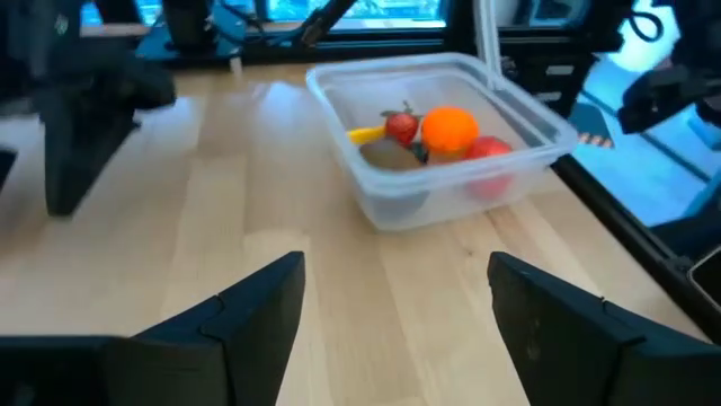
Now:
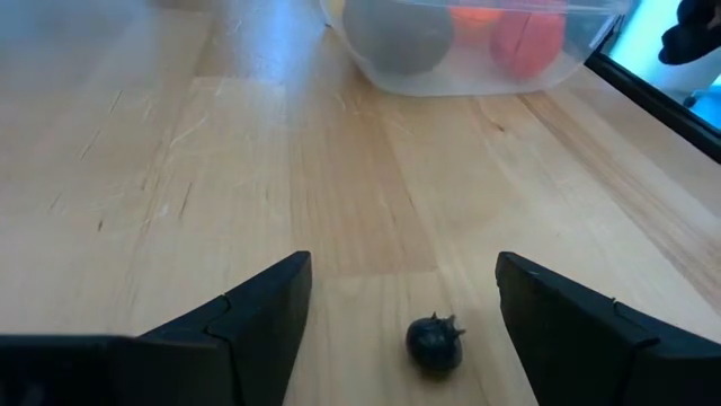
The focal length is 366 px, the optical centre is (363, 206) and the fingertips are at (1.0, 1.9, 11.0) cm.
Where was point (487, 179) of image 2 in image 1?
[458, 308]
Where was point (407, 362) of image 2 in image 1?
out of view
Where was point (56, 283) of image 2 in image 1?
out of view
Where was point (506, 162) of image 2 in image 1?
[472, 288]
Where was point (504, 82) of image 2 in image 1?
[473, 206]
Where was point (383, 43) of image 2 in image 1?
[379, 205]
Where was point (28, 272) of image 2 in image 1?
out of view
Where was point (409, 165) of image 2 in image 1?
[401, 299]
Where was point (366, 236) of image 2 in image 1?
[375, 372]
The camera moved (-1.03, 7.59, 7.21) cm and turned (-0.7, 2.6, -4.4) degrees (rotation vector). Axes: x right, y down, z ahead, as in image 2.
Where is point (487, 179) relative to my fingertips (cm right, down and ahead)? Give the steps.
In image 1: (458, 308)
Lens distortion: small
Corrected for the turn = (458, 308) rotated by (0.7, -2.6, 4.4) degrees = (432, 308)
Parallax in y = 308 - 179 = 129 px
Pixels from centre = 308 - 206 = 102 px
Depth = (focal length * move down - pixels from centre * move ahead) / parallax = (366 * 7.59 - 102 * 7.21) / 129 = (2777.94 - 735.42) / 129 = 2042.52 / 129 = 15.8 cm
Right of the camera = (x - centre x) * depth / focal length = (487 - 363) * 15.8 / 366 = 5.4 cm
Down from the camera = (y - centre y) * depth / focal length = (179 - 206) * 15.8 / 366 = -1.2 cm
Offset = (right, down, depth) - fingertips = (5.4, -1.2, 15.8) - (1.0, 1.9, 11.0) = (4.4, -3.1, 4.8) cm
Between the fingers? no
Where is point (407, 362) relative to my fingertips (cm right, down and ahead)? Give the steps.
In image 1: out of view, so can't triangulate
Estimated depth ≈ 9.4 cm
Right of the camera = (x - centre x) * depth / focal length = (407 - 363) * 9.4 / 366 = 1.1 cm
Down from the camera = (y - centre y) * depth / focal length = (362 - 206) * 9.4 / 366 = 4.0 cm
Offset = (right, down, depth) - fingertips = (1.1, 4.0, 9.4) - (1.0, 1.9, 11.0) = (0.1, 2.1, -1.6) cm
Between the fingers? maybe
